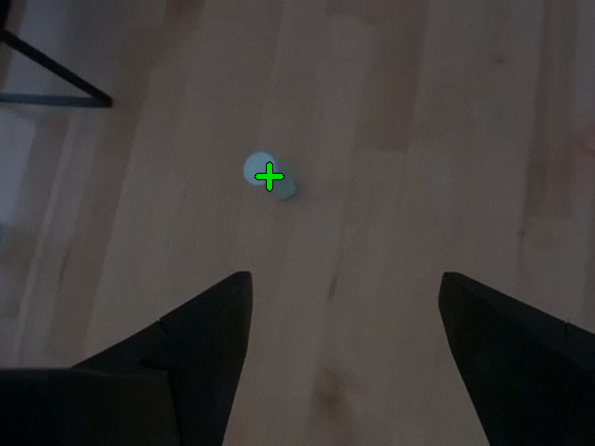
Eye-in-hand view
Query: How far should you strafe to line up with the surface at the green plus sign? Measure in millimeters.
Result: Left 41mm
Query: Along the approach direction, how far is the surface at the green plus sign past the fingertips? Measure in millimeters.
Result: 204mm
